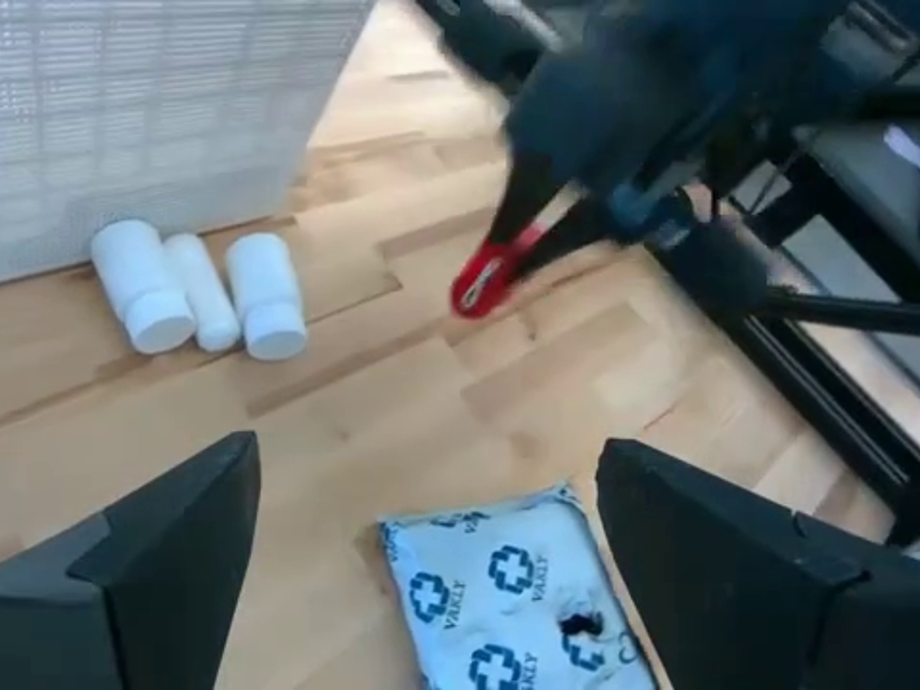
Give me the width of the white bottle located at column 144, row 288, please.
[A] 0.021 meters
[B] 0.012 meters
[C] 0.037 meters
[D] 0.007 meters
C
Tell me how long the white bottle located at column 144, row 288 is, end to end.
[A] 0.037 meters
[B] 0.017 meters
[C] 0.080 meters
C
